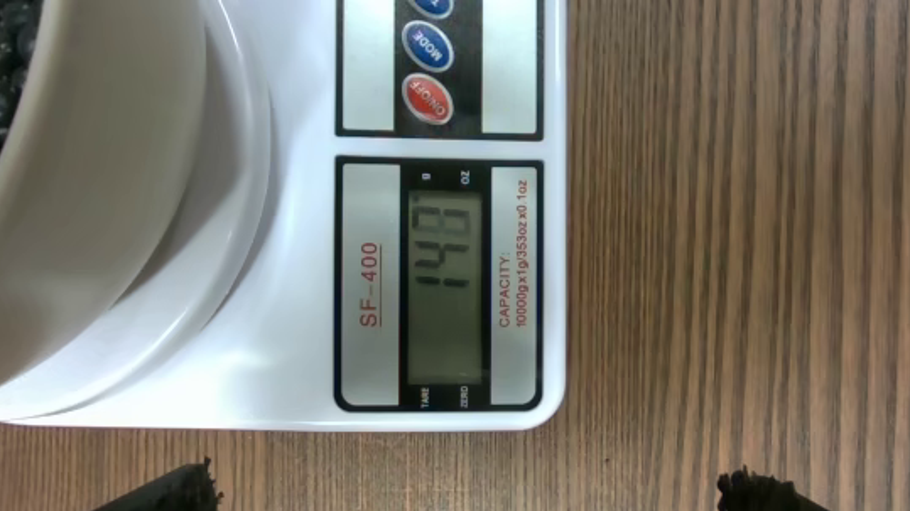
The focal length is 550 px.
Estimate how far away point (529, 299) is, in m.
0.150
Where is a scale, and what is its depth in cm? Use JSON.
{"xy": [341, 304], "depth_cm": 14.6}
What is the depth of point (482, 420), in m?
0.148
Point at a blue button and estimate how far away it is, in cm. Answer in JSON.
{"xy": [427, 48], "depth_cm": 14.8}
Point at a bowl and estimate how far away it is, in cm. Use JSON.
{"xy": [83, 194], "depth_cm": 7.6}
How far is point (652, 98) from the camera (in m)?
0.165
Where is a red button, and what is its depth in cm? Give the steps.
Location: (427, 100)
Edge pixels: (406, 78), (449, 121)
Apparent size = sqrt((449 - 406)**2 + (121 - 78)**2) = 61 px
Real size ~ 1.6 cm
Depth = focal length * real size / apparent size = 550 * 1.6 / 61 = 14.4 cm
